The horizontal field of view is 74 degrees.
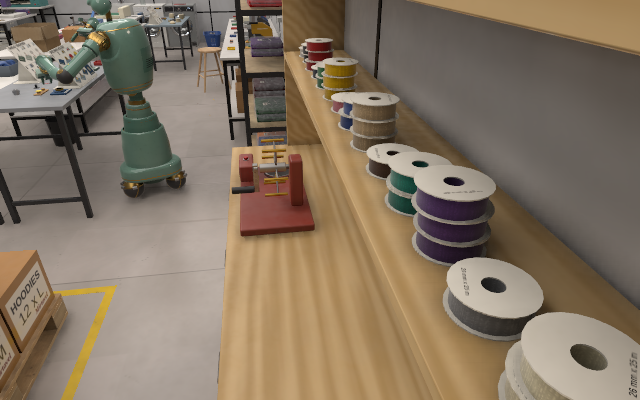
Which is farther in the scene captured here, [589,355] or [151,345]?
[151,345]

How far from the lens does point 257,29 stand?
4447 mm

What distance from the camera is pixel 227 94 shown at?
14.170ft

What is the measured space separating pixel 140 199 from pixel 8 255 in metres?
1.419

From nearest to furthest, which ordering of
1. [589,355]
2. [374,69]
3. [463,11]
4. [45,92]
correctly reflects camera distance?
[463,11]
[589,355]
[374,69]
[45,92]

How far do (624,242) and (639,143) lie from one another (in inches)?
4.13

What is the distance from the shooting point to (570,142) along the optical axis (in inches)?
20.54

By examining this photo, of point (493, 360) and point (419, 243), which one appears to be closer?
point (493, 360)

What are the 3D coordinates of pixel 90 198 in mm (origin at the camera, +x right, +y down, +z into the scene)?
(-1839, -12, 3434)

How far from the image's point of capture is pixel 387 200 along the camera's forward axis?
0.631m

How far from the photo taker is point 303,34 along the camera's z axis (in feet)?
5.450

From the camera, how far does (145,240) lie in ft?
9.569

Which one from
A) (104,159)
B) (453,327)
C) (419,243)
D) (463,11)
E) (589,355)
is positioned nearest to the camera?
(463,11)

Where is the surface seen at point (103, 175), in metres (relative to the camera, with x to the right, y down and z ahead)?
(-1.922, -0.217, 3.803)

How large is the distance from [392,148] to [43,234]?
3059 millimetres

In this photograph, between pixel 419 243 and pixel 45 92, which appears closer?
pixel 419 243

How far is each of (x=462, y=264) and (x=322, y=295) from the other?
622 mm

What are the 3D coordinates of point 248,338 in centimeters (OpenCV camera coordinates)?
(-15.3, 29.6, 91.5)

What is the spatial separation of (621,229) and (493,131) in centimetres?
27.5

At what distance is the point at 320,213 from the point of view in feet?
4.496

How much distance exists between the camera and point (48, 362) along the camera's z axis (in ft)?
6.655

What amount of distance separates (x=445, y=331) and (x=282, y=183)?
1.135m

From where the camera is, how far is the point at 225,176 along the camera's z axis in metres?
3.786
